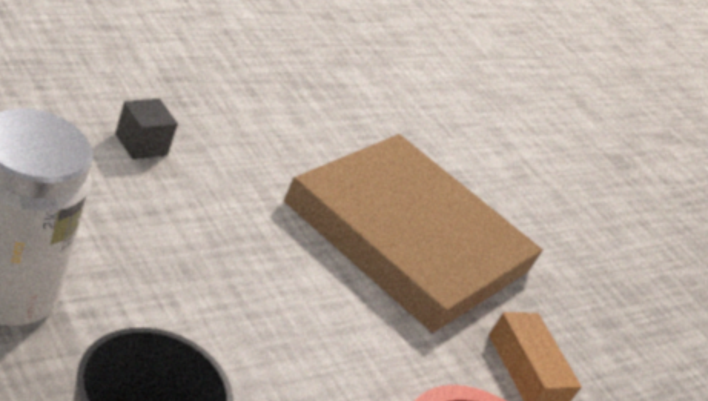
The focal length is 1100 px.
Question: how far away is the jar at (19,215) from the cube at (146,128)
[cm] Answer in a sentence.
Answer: Taking depth into account, the cube at (146,128) and the jar at (19,215) are 21.6 cm apart.

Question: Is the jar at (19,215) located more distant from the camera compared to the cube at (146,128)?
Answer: no

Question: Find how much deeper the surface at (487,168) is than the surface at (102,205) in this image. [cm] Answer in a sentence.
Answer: The depth offset of the surface at (487,168) relative to the surface at (102,205) is 21.7 cm.

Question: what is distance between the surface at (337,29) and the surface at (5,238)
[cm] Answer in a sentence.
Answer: The straight-line distance between the surface at (337,29) and the surface at (5,238) is 53.1 cm.

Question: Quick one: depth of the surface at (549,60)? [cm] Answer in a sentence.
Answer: From the lens, the surface at (549,60) is about 116.0 cm away.

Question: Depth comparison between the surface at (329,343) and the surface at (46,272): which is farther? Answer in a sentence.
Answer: Comparing the surface at (329,343) with the surface at (46,272), the object at greater depth is the surface at (329,343).

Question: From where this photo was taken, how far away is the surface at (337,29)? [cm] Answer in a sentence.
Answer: Seen from the camera, the surface at (337,29) lies at a depth of 104.9 cm.

